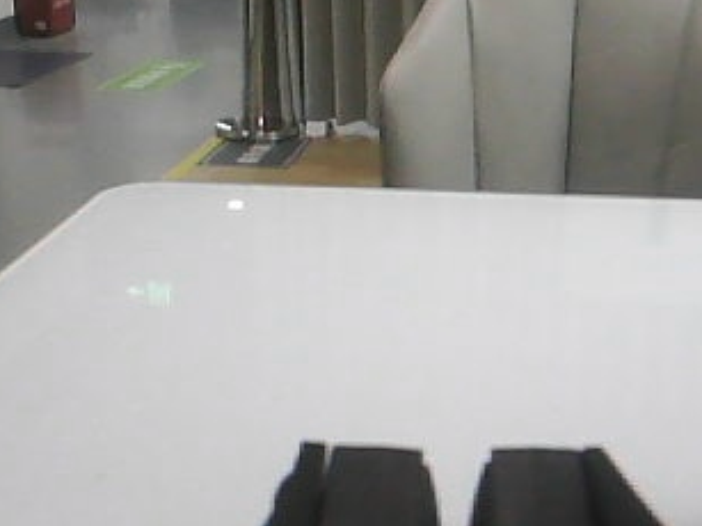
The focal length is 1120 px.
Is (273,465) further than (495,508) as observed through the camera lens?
Yes

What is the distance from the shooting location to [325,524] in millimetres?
97

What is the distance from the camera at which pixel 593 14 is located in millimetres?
1359

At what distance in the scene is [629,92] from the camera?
1.340 meters

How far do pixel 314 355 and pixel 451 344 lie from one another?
0.079 metres

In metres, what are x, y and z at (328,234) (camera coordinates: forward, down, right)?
(0.825, -0.021, -0.016)

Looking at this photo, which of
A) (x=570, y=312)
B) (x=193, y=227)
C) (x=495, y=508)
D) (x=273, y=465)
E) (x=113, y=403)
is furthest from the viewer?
(x=193, y=227)

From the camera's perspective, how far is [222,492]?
502mm

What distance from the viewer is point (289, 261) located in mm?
771

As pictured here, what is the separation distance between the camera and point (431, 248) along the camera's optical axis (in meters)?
0.793

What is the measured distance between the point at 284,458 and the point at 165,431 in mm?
66

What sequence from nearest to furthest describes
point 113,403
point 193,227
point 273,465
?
point 273,465, point 113,403, point 193,227

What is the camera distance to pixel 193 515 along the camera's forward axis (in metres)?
0.486

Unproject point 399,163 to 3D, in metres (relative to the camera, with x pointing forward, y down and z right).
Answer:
(1.303, -0.116, 0.056)

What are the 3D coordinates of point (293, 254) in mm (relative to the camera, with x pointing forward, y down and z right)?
(785, -6, -39)

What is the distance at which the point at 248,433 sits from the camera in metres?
0.551

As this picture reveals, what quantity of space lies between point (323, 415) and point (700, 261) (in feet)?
1.088

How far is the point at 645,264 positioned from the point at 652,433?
24.2cm

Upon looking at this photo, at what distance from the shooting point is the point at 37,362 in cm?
62.8

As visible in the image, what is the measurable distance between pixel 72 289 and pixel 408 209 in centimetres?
27.2

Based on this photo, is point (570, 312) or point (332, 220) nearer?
point (570, 312)

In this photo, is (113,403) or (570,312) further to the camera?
(570,312)

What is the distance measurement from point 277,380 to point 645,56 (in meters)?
0.884
